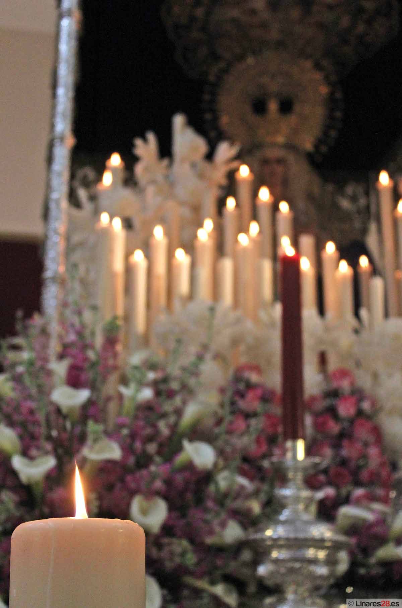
Prompt: nearer the camera? the white pillar candle seen at (387,239) or the white flower seen at (32,467)
Format: JSON
Response: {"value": "white flower"}

Prompt: Please report the distance between the lens and point (314,21). Report lengths in m. Format: JSON
Response: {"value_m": 3.41}

Prompt: Out of point (297,166) and point (190,462), which one is the farther away? Format: JSON
Response: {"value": "point (297,166)"}

Prompt: Please verify whether the lens is less than 2 metres from point (253,342). Format: JSON
Response: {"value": false}

Prompt: I'm wondering how far point (190,462) is from the white flower seen at (32,467). Report lengths in m. Format: JSON
Response: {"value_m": 0.27}

Prompt: How far is point (253,342) to the white pillar candle seen at (387,239), in m? Format: JSON
Response: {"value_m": 0.57}

